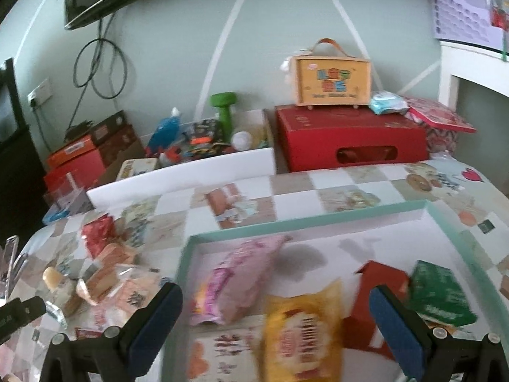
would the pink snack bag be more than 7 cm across No
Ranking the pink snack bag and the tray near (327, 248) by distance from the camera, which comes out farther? tray
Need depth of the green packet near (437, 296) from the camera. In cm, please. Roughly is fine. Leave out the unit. 12
